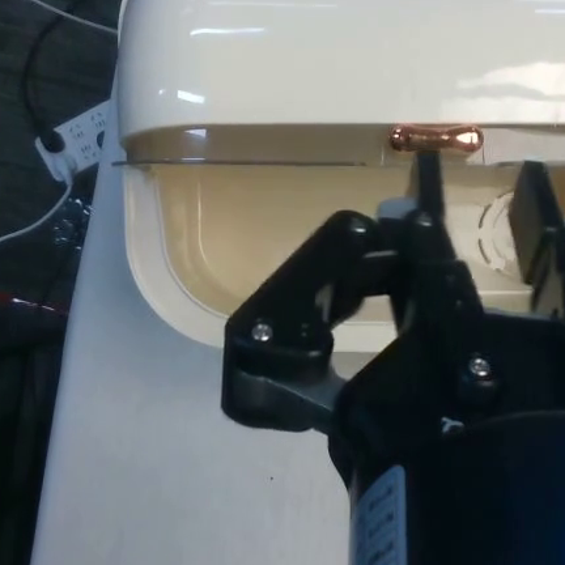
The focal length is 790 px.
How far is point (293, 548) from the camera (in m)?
0.66
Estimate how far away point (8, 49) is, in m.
1.43
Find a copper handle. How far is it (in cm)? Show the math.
Pixel: (466, 139)
Edges: (390, 138), (483, 140)
Size in the image = √((483 − 390)² + (140 − 138)²) = 93 px
Real size ≈ 4.3 cm
Distance from the camera = focal length × real size / size in the image = 790 × 4.3 / 93 = 36.5 cm
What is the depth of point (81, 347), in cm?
65.4
